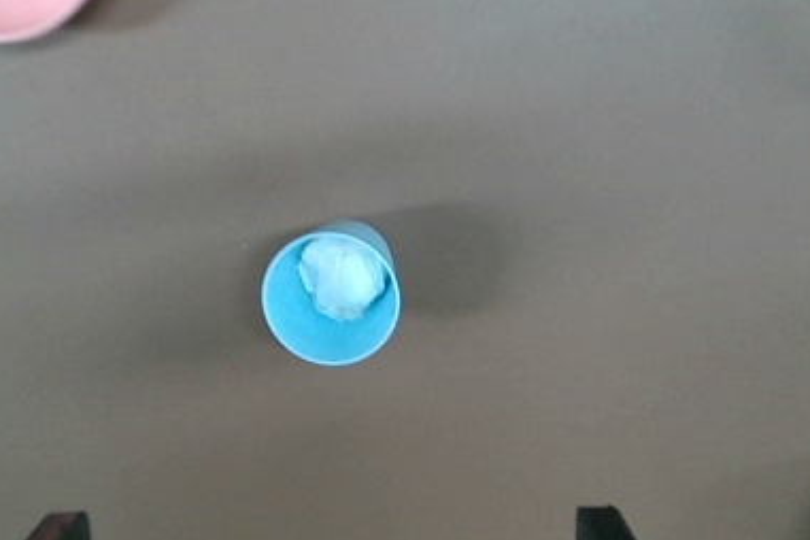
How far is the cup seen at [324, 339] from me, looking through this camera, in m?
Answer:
About 0.503 meters.
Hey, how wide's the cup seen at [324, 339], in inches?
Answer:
About 3.3 inches.
